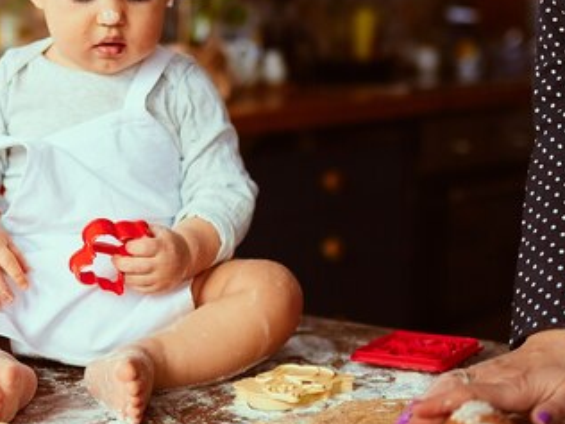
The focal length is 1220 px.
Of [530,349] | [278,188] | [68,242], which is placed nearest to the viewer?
[530,349]

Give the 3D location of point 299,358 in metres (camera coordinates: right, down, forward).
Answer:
(0.02, 0.15, 1.29)

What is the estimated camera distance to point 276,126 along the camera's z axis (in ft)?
9.28

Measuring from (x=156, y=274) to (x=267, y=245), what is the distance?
1.71 m

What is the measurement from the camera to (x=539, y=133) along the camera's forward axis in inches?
46.9

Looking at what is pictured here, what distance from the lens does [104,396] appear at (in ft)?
3.62

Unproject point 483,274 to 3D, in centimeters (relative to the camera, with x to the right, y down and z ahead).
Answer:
(60, 19, 367)

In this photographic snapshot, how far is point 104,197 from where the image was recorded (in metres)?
1.31

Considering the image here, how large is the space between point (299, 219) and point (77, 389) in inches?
73.7

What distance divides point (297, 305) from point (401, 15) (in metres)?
3.14

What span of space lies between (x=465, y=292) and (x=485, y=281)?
106 mm

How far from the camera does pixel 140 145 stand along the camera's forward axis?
4.36ft

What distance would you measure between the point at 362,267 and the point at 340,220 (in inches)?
6.9

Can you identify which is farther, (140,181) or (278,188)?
(278,188)

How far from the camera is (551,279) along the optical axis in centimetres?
107

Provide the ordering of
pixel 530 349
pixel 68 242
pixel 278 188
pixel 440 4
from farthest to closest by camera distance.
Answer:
pixel 440 4 > pixel 278 188 > pixel 68 242 > pixel 530 349

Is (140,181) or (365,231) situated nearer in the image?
(140,181)

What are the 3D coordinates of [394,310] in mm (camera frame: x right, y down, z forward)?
(308, 271, 3374)

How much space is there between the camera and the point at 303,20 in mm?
3804

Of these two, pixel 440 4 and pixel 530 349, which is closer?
pixel 530 349

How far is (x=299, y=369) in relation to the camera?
1.20 meters

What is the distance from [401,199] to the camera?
3.34 meters

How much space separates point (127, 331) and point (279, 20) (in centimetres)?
255
